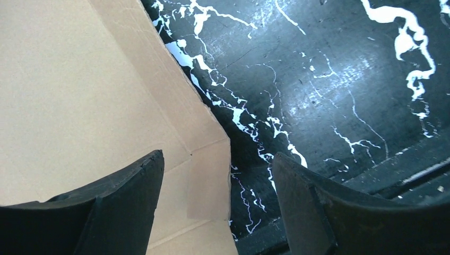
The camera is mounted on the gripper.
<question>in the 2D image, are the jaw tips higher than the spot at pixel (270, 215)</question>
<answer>yes</answer>
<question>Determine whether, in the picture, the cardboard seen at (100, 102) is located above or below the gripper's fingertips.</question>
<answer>above</answer>
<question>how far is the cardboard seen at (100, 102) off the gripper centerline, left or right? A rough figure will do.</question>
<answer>11 centimetres to the left</answer>
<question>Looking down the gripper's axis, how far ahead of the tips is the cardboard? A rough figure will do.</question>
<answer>8 centimetres</answer>
